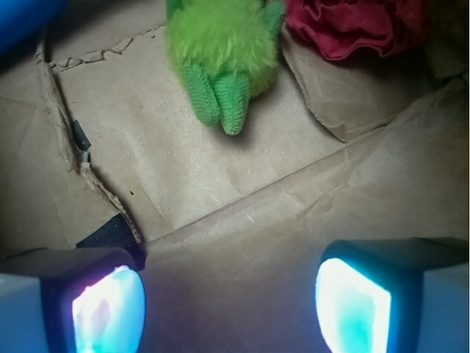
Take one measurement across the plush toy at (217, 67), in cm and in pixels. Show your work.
Physical size ≈ 4.0 cm
Edge pixels: (172, 67), (276, 67)
Size in pixels = 276 − 172 = 104 px
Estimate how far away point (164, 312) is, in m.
0.102
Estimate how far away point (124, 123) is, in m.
0.109
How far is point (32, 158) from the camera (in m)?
0.107
